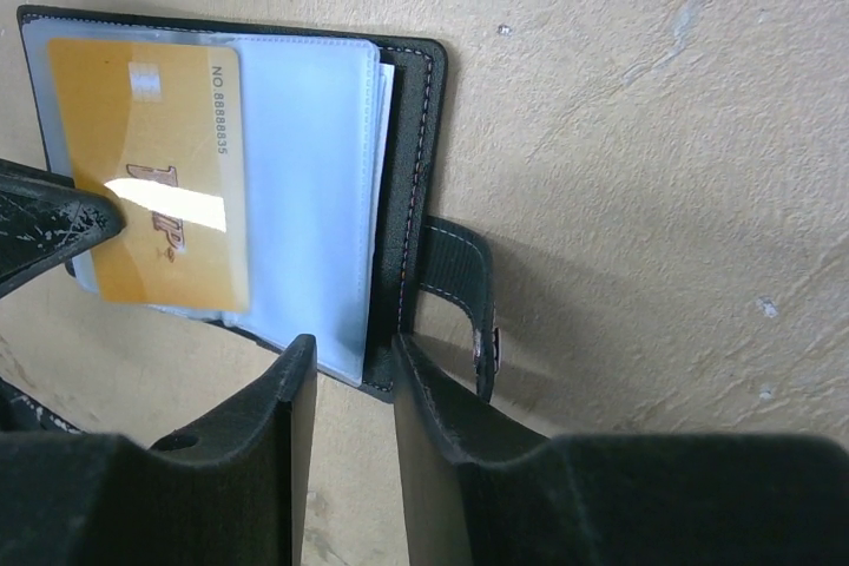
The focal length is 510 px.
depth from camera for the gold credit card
The gold credit card appears at a camera distance of 0.148 m.

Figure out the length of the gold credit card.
At its longest, the gold credit card measures roughly 0.085 m.

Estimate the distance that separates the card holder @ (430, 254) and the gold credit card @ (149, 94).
Between the card holder @ (430, 254) and the gold credit card @ (149, 94), the distance is 0.094 m.

